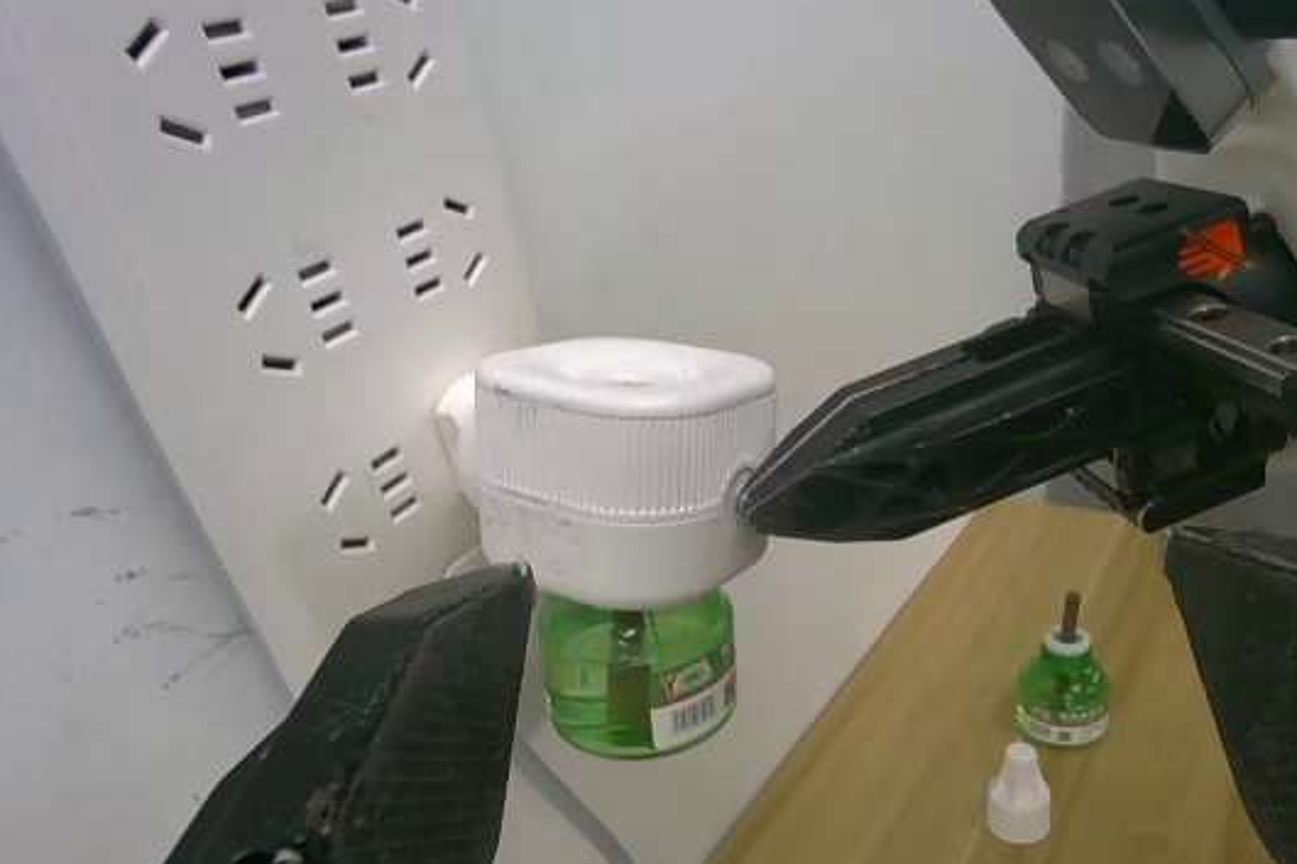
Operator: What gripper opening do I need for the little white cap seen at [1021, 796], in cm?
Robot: 2.5 cm
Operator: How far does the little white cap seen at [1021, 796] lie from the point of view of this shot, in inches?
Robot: 15.8 in
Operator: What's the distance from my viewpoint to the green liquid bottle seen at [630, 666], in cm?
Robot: 17.6 cm
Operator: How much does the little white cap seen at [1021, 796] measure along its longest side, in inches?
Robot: 1.7 in
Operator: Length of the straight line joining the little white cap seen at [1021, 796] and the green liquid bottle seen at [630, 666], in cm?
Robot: 27.4 cm
